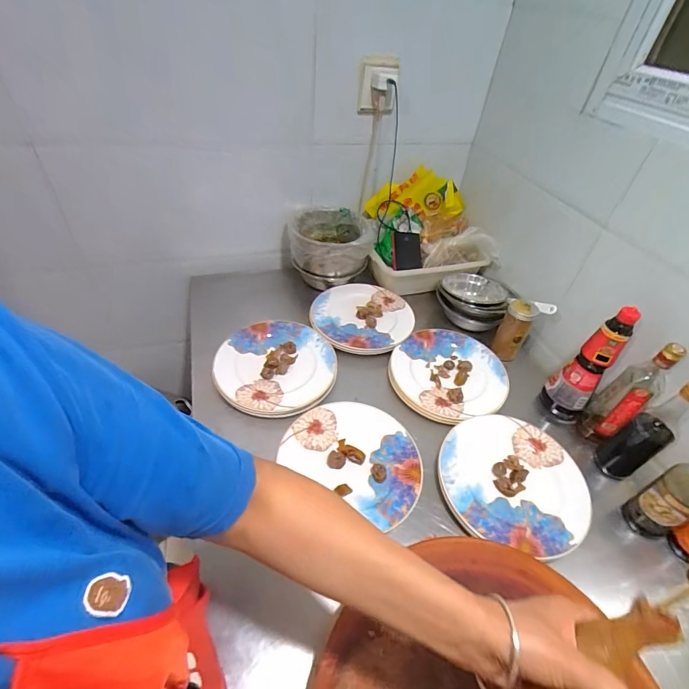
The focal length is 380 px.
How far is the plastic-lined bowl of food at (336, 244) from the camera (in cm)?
106.7
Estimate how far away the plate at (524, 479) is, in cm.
68.3
